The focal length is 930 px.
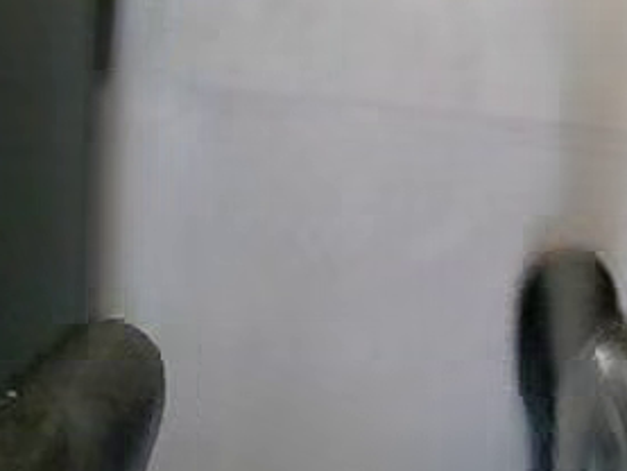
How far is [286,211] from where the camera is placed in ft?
2.135

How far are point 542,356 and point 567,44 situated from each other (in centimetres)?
21.1

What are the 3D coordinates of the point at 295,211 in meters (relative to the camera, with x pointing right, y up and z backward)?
(-0.012, 0.016, -0.650)

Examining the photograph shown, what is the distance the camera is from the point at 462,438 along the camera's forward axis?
63.5 centimetres

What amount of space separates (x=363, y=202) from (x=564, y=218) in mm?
138

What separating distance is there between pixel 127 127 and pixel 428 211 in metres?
0.219

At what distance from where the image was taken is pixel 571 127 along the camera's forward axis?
62.9cm

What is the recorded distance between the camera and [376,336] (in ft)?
2.110

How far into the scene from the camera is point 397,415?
0.641 meters

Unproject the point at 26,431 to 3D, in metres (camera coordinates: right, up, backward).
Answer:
(-0.023, -0.015, -0.072)

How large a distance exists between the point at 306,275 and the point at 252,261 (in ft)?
0.130

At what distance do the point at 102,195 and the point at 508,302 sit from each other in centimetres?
29.4

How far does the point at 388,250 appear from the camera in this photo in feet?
2.108

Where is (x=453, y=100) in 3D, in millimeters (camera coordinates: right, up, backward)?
(96, 91, -638)

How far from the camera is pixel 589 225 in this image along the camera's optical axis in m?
0.627

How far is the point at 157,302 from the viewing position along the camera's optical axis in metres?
0.661

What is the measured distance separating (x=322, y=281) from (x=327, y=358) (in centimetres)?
5.4

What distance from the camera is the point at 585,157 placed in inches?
24.71
